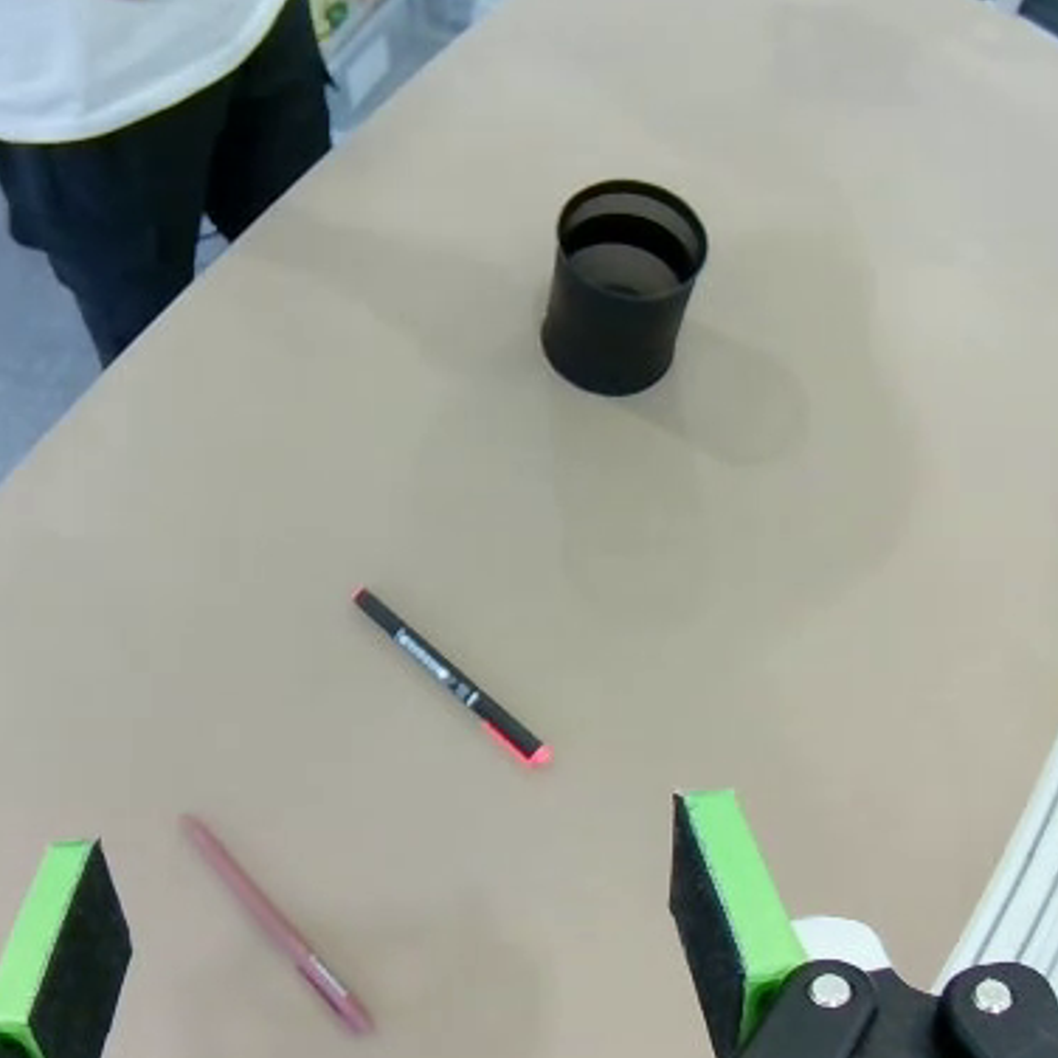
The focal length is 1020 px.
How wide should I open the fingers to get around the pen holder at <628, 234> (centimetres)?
I'd say 7.1 cm.

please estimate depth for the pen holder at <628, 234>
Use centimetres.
About 55.5 cm from the camera.

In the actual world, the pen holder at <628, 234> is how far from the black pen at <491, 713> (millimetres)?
About 280 mm.

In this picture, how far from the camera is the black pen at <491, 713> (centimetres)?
That's 52.1 cm.

